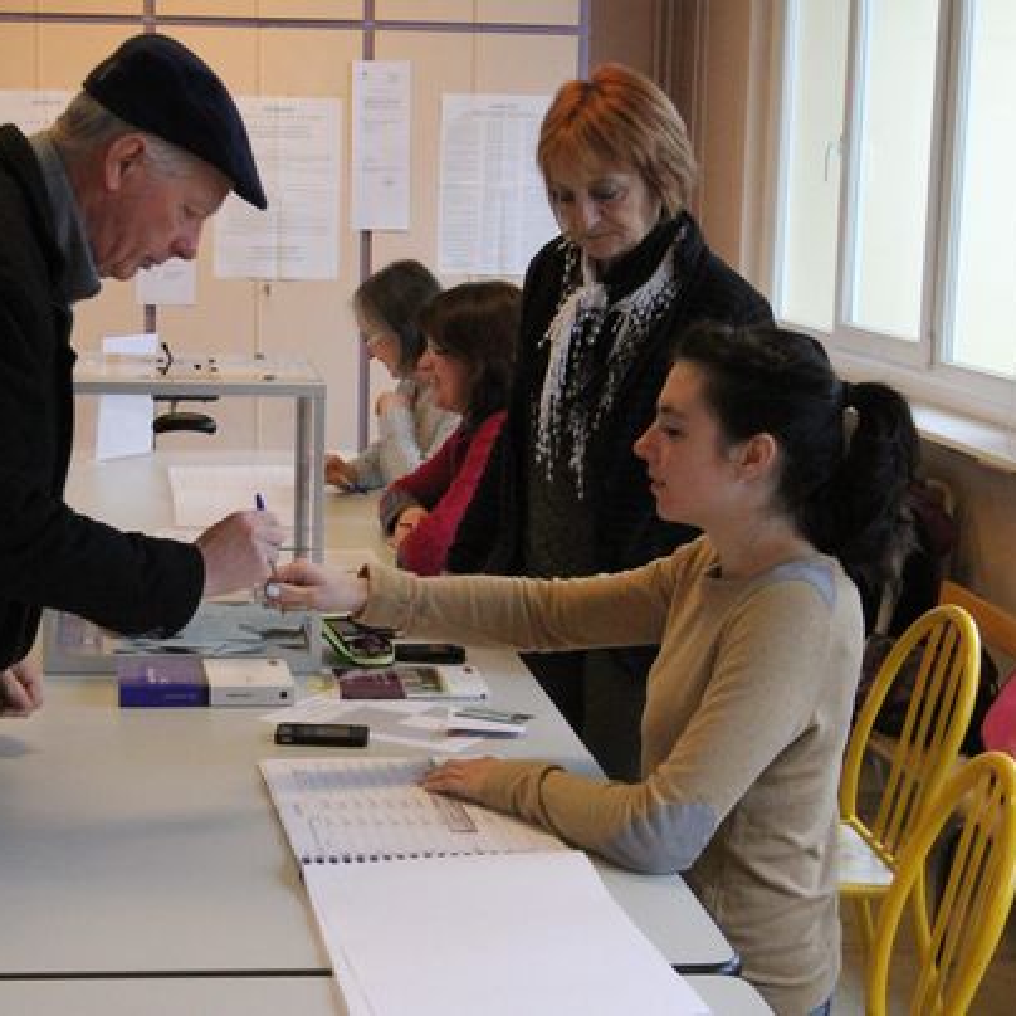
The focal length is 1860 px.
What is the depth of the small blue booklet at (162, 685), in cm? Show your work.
Edges: (116, 682), (208, 682)
Physical size ≈ 11.6 cm
Size in the image = 208 − 116 = 92 px
Distance = focal length × physical size ÷ size in the image = 1860 × 11.6 ÷ 92 = 234.5 cm
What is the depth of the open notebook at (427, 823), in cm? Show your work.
Edges: (293, 860), (562, 842)
Physical size ≈ 27.6 cm
Size in the image = √((562 − 293)² + (860 − 842)²) = 270 px
Distance = focal length × physical size ÷ size in the image = 1860 × 27.6 ÷ 270 = 190.1 cm
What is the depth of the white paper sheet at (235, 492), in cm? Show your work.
Edges: (170, 496), (293, 496)
Physical size ≈ 23.5 cm
Size in the image = 293 − 170 = 123 px
Distance = focal length × physical size ÷ size in the image = 1860 × 23.5 ÷ 123 = 355.4 cm
